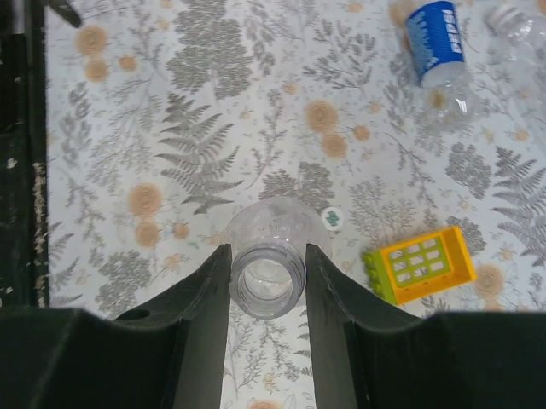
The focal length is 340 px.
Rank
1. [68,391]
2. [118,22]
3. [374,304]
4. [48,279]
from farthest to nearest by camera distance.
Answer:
1. [118,22]
2. [48,279]
3. [374,304]
4. [68,391]

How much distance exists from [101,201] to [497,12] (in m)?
0.548

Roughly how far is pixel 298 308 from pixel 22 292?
1.061ft

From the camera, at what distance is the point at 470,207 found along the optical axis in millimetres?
415

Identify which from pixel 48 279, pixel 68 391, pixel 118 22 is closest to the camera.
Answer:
pixel 68 391

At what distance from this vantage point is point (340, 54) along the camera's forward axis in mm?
428

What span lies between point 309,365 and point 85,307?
10.52 inches

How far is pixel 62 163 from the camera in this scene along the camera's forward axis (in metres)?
0.399

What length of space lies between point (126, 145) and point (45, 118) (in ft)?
0.353

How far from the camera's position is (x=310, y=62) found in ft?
1.396

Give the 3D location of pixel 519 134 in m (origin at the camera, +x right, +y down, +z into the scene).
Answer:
(0.318, -0.096, 0.428)

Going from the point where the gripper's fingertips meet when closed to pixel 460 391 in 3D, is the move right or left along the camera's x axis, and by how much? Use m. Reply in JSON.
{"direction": "right", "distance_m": 0.020}

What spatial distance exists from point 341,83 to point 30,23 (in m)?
0.401

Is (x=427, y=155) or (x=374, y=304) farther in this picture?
(x=427, y=155)

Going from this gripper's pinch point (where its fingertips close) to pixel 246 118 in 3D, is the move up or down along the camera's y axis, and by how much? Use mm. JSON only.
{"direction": "up", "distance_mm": 130}

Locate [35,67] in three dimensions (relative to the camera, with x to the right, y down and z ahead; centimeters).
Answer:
(-29.7, -17.6, 41.3)

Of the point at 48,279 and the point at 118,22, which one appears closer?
the point at 48,279

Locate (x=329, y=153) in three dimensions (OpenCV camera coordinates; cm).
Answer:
(7.0, -6.7, 41.4)

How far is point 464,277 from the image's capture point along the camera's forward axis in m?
0.386

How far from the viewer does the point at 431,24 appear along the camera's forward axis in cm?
37.7

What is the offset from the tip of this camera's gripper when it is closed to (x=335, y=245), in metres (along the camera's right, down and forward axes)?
(0.076, 0.026, 0.254)

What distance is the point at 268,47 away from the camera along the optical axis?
0.425 m

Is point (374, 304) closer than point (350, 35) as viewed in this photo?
Yes

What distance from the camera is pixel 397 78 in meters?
0.428

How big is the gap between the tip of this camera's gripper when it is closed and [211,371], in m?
0.065

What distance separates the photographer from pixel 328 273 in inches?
4.15

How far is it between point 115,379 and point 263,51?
0.441m
